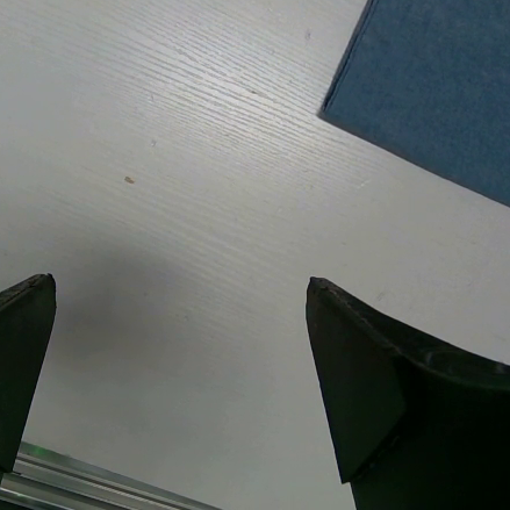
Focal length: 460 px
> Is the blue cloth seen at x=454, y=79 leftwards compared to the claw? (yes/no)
No
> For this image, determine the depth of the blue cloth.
31cm
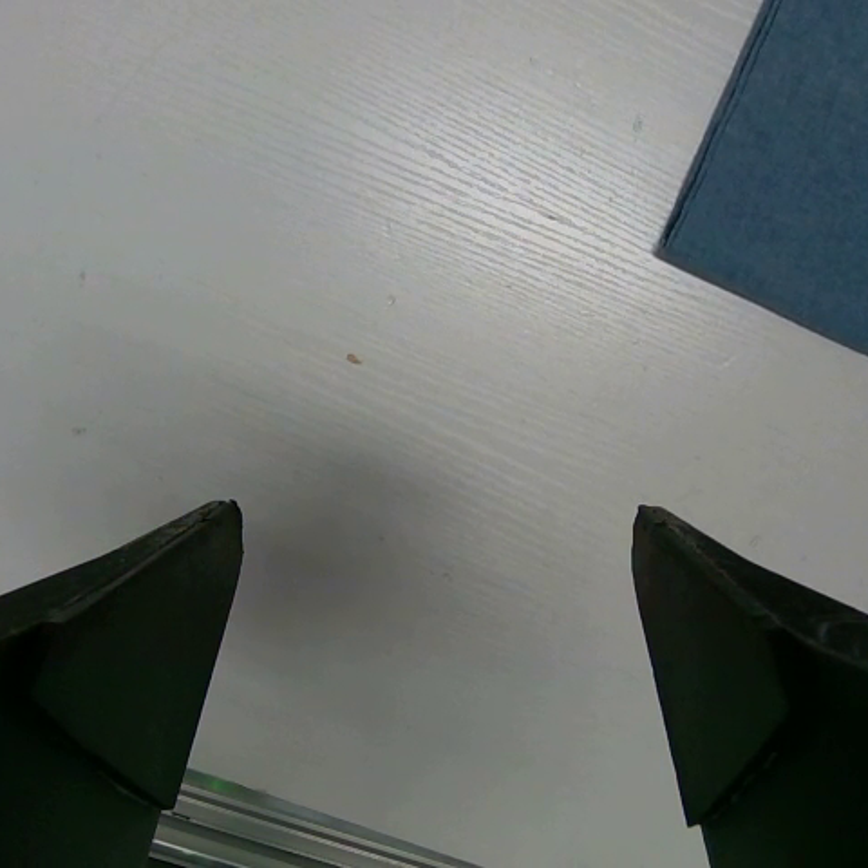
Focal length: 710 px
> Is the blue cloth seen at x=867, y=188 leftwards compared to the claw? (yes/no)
No
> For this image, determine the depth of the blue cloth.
30cm
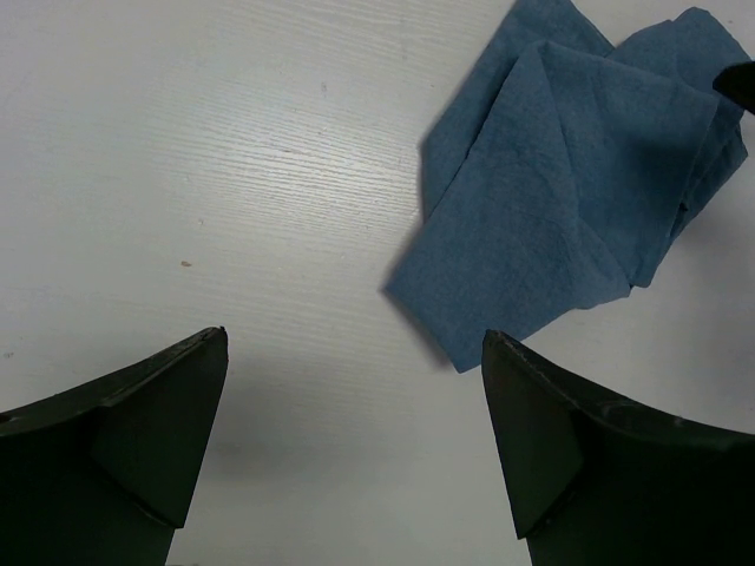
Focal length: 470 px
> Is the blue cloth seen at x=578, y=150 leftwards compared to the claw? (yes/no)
No
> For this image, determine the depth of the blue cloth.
34cm
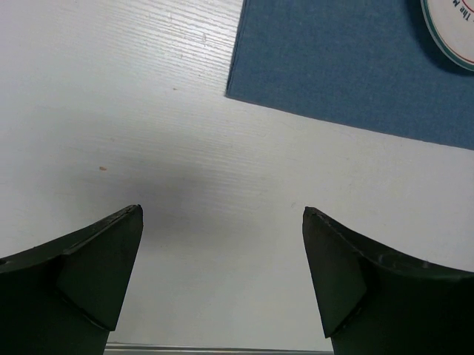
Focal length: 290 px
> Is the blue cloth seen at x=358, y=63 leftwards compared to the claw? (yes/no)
No
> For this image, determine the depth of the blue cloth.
28cm
